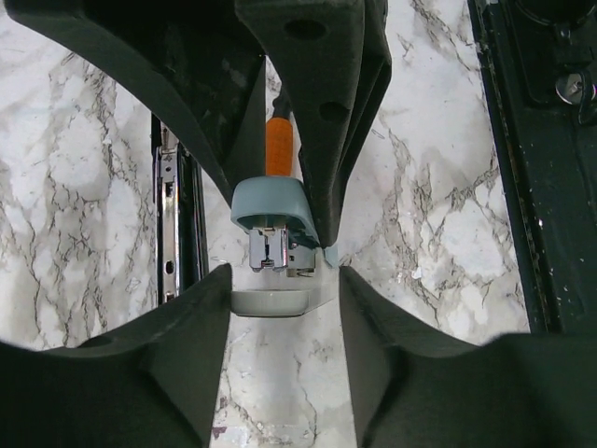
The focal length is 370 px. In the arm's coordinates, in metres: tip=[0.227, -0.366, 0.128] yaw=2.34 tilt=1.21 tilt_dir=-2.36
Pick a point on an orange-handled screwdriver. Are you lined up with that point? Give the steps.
Orange-handled screwdriver: pixel (278, 128)
Spot straight below the gripper: (285, 274)
Error right in the picture: about -0.013 m
Error up in the picture: about 0.127 m
Picture right, in the arm's axes = (cos(yaw), sin(yaw)) = (cos(2.34), sin(2.34)) = (-0.696, 0.718)
Picture up, in the arm's axes = (-sin(yaw), cos(yaw)) = (-0.718, -0.696)
Move = error right * picture right + error up * picture up = -0.013 * (-0.696, 0.718) + 0.127 * (-0.718, -0.696) = (-0.082, -0.098) m
Goal = tip + move = (0.227, -0.366) + (-0.082, -0.098) = (0.145, -0.464) m
Distance to move = sqrt((-0.082)^2 + (-0.098)^2) = 0.128 m
Lined up (within 0.02 m)? 0.128 >= 0.02, so no
